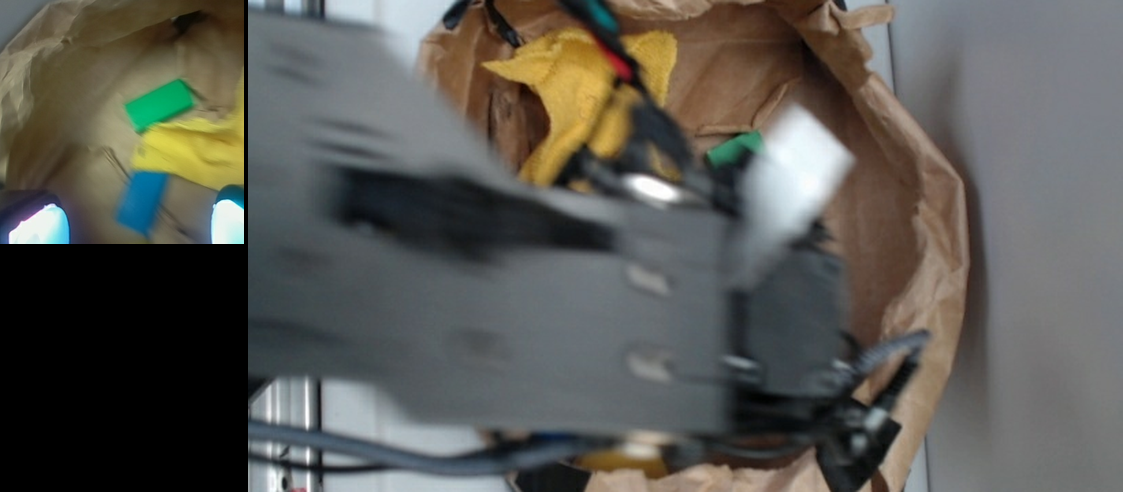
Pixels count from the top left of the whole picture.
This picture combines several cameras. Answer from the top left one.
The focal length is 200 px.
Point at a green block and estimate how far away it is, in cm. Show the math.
Position in the image: (159, 104)
Edges: (130, 119), (192, 89)
Size in pixels = sqrt((192 - 130)^2 + (119 - 89)^2) = 69 px
True size: about 6.5 cm
Distance from the camera = focal length * true size / size in pixels = 200 * 6.5 / 69 = 18.8 cm
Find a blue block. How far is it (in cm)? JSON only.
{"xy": [142, 201], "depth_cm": 15.9}
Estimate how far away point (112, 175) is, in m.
0.183
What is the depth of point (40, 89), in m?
0.144
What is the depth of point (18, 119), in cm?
11.2
